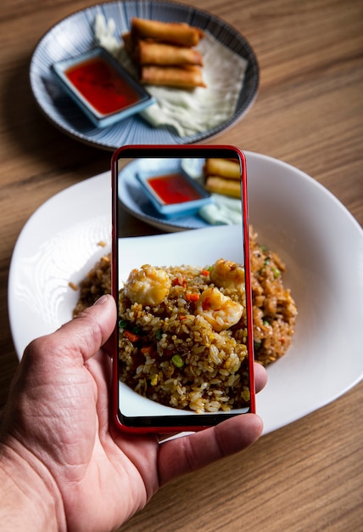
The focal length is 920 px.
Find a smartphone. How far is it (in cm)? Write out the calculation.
Location: (181, 290)
Endpoints: (181, 147), (181, 430)
Size in the image = 430 - 147 = 283 px
Physical size: about 16.6 cm
Distance = focal length * physical size / size in the image = 920 * 16.6 / 283 = 54.0 cm
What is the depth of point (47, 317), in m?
0.628
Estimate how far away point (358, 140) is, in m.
0.786
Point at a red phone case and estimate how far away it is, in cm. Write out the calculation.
Location: (187, 420)
Endpoints: (176, 430), (179, 147)
Size in the image = sqrt((179 - 176)^2 + (430 - 147)^2) = 283 px
Physical size: about 16.3 cm
Distance = focal length * physical size / size in the image = 920 * 16.3 / 283 = 53.0 cm
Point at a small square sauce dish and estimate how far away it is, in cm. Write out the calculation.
Location: (102, 87)
Endpoints: (58, 61), (141, 110)
Size in the image = sqrt((141 - 58)^2 + (110 - 61)^2) = 96 px
Physical size: about 8.3 cm
Distance = focal length * physical size / size in the image = 920 * 8.3 / 96 = 79.5 cm
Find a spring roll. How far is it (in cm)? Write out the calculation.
Location: (166, 31)
Endpoints: (131, 26), (202, 36)
Size in the image = sqrt((202 - 131)^2 + (36 - 26)^2) = 72 px
Physical size: about 6.3 cm
Distance = focal length * physical size / size in the image = 920 * 6.3 / 72 = 80.5 cm
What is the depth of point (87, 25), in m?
0.843
